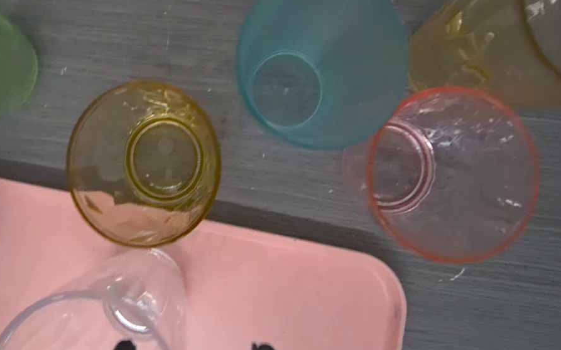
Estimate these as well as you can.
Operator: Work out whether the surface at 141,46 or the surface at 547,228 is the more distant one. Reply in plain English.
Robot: When the surface at 141,46 and the surface at 547,228 are compared by camera distance, the farther is the surface at 547,228.
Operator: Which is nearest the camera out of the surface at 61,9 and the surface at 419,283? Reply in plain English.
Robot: Checking the surface at 61,9 against the surface at 419,283, the one with less depth is the surface at 61,9.
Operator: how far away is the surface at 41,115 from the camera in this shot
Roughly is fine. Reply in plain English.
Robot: Relative to the camera, the surface at 41,115 sits at a depth of 29 cm.
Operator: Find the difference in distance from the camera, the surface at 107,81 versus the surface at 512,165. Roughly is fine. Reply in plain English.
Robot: Compared with the surface at 512,165, the surface at 107,81 is farther from the lens by 5 cm.
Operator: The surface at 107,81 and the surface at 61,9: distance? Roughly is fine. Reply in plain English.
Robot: The surface at 107,81 and the surface at 61,9 are 6 cm apart.
